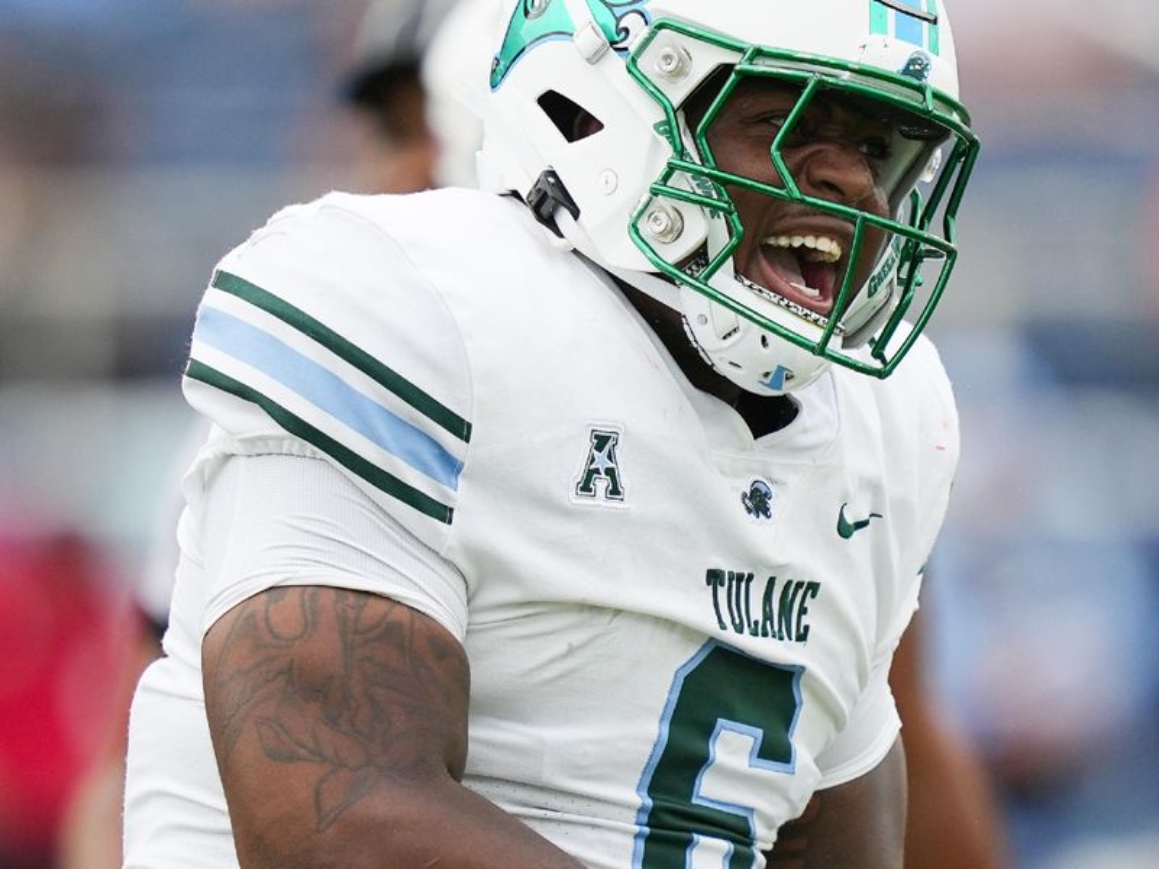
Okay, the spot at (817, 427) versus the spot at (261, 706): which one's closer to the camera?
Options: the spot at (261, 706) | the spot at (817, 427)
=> the spot at (261, 706)
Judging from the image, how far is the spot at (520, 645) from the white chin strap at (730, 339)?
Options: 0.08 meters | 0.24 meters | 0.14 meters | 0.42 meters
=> 0.24 meters
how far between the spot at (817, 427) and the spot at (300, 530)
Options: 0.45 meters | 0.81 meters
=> 0.45 meters
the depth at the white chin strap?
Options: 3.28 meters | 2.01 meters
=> 2.01 meters
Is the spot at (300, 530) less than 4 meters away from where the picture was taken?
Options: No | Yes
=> Yes
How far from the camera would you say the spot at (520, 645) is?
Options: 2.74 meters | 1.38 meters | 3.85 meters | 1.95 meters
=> 1.95 meters
